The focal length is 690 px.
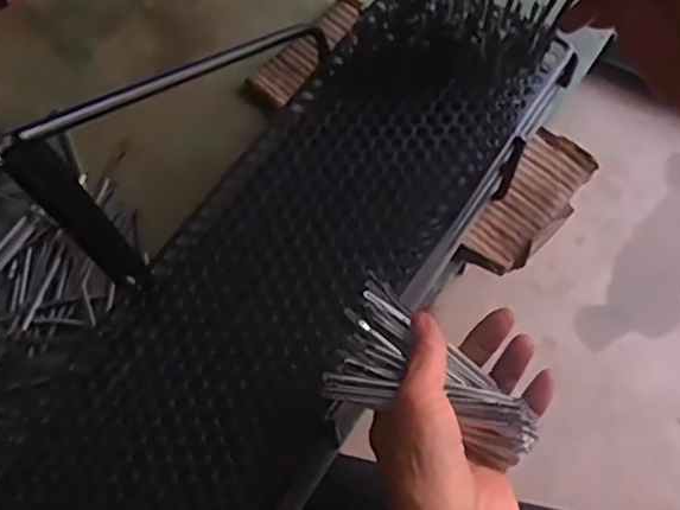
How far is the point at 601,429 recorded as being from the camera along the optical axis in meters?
1.03

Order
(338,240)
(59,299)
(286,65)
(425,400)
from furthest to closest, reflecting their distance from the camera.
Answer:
(286,65) → (59,299) → (338,240) → (425,400)

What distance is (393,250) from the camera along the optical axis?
425mm

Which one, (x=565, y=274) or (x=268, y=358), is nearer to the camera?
(x=268, y=358)

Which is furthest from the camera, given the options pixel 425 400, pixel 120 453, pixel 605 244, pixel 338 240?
pixel 605 244

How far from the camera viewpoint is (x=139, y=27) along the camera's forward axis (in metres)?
0.60

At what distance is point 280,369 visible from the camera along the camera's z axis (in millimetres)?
392

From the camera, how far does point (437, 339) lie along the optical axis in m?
0.36

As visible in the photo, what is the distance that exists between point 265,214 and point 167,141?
16.9 cm

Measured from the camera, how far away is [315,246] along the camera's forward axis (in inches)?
16.65

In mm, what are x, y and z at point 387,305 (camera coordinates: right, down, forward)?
(27, 29, 397)

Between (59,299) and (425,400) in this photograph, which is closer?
(425,400)

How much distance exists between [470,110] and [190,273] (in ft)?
0.68

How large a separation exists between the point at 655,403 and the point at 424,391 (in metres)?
0.85

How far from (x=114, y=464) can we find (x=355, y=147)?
235mm

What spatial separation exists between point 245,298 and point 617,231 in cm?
89.1

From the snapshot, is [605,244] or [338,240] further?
[605,244]

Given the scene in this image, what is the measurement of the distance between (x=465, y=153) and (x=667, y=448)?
785 millimetres

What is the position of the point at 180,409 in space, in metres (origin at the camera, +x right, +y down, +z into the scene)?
(-0.088, 0.085, 0.386)

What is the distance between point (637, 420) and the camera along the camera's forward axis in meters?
1.03

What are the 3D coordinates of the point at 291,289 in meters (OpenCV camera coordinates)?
(-0.029, 0.021, 0.411)

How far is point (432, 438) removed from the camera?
311 mm

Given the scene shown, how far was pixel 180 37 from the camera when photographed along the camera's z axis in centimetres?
60.2
